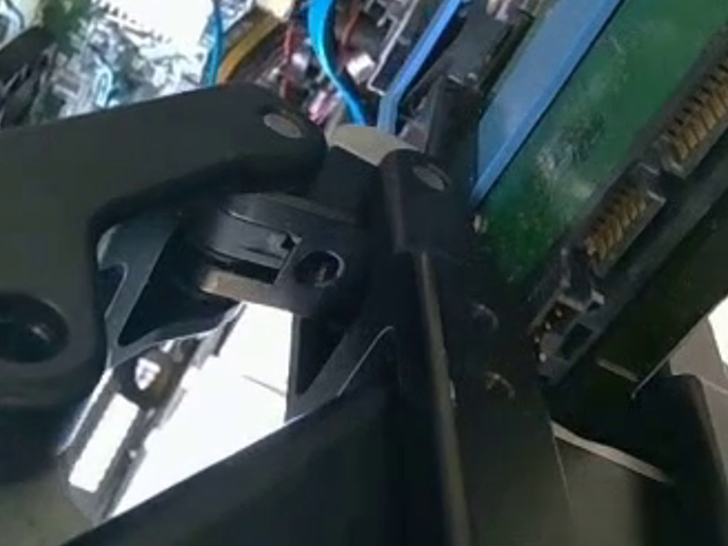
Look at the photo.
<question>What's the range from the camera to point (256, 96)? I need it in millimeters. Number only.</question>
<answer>113</answer>
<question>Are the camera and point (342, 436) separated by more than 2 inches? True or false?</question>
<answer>True</answer>
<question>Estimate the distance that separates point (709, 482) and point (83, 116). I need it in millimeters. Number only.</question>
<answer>75</answer>
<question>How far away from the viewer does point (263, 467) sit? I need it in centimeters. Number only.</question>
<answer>7.6</answer>
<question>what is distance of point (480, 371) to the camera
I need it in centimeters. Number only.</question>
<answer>8.4</answer>
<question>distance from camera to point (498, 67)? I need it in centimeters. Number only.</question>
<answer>14.8</answer>
